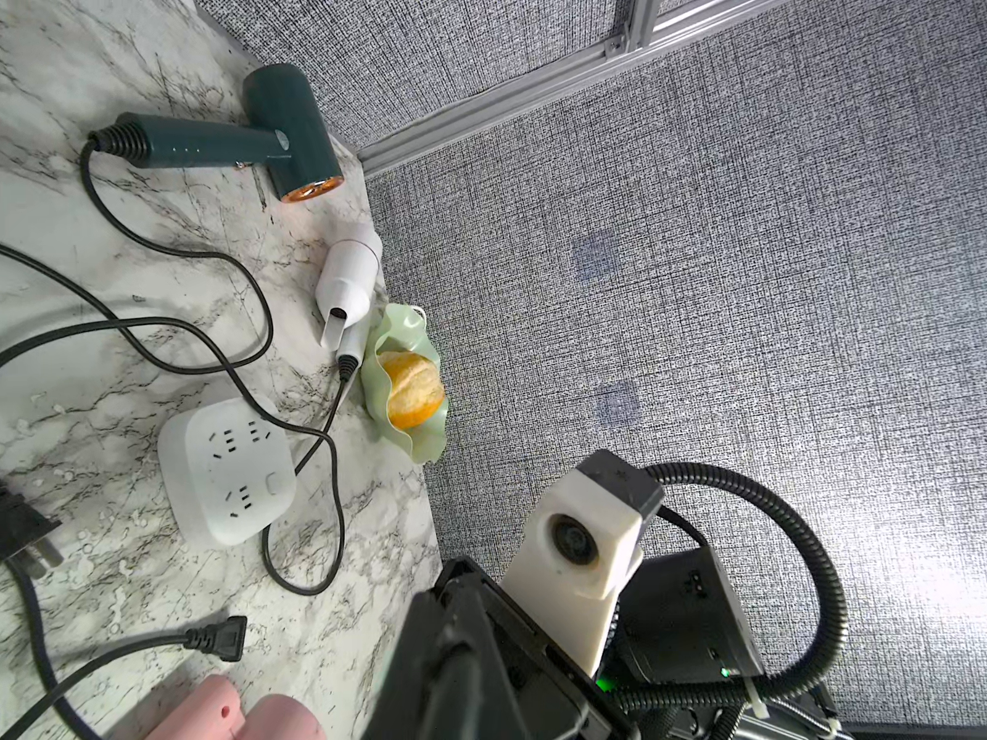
The axial distance from the jaws to the black plug at <218, 641> is 0.113 meters.
The end effector points straight at the black plug at <218, 641> after shifting 0.147 meters left and 0.189 meters down.
Distance from the claw tips to the white power strip at <226, 466> is estimated at 0.251 meters.
Lining up the fingers on the green blow dryer at <284, 142> means moving them 0.150 meters left and 0.097 meters up.
